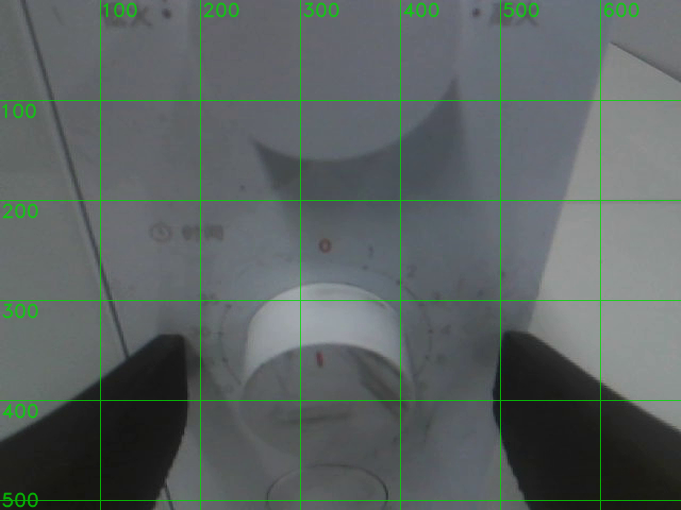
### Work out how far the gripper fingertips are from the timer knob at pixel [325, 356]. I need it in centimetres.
1.8

